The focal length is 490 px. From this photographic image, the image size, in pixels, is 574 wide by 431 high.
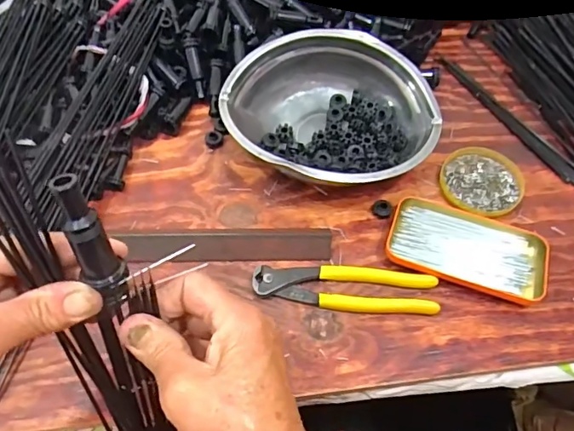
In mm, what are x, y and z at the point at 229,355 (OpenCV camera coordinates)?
(-29, 72, 251)

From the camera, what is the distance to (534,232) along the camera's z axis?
479 millimetres

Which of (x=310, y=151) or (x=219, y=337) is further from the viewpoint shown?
(x=310, y=151)

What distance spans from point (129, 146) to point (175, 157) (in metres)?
0.049

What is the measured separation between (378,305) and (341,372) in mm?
69

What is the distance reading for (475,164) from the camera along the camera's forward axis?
534mm

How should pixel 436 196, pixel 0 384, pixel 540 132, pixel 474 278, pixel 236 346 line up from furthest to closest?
1. pixel 540 132
2. pixel 436 196
3. pixel 474 278
4. pixel 0 384
5. pixel 236 346

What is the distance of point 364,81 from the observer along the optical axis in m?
0.573

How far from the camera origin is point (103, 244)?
0.250 meters

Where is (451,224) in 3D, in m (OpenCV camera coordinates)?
(0.165, 0.009, 0.493)

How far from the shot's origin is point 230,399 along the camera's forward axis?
0.237 meters

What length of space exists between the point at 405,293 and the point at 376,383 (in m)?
0.088

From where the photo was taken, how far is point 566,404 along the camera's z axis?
111.8cm

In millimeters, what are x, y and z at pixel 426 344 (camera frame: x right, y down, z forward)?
(122, 113, 428)

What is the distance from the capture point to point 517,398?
1061mm

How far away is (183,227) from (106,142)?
12.5 centimetres

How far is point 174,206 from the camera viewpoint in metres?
0.503

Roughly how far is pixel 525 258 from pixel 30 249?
41.9cm

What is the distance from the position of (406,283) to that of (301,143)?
0.187m

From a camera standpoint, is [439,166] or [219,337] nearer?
[219,337]

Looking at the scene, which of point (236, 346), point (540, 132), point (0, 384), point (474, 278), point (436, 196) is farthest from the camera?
point (540, 132)

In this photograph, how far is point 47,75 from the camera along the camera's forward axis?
557 millimetres

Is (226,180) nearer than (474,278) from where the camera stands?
No
